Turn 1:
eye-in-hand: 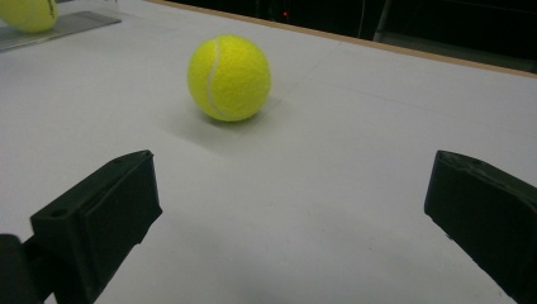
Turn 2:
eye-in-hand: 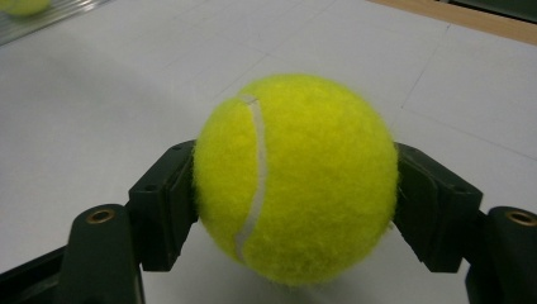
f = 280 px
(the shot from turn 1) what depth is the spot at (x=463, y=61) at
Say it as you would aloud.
Thirty-eight centimetres.
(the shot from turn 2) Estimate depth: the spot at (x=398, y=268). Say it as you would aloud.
Thirteen centimetres.
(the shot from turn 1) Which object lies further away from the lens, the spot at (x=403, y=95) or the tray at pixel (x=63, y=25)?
The tray at pixel (x=63, y=25).
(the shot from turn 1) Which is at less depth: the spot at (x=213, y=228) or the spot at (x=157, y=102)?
The spot at (x=213, y=228).
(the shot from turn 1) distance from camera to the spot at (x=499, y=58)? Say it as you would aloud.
One hundred twenty-six centimetres.
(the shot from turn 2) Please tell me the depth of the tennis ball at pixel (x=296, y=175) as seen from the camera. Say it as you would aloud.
Six centimetres.
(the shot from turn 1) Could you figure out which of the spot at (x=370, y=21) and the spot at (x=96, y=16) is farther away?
The spot at (x=370, y=21).
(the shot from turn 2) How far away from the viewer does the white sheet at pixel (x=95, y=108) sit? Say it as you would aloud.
Twenty centimetres.
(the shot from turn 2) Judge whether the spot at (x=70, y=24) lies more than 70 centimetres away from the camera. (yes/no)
No.
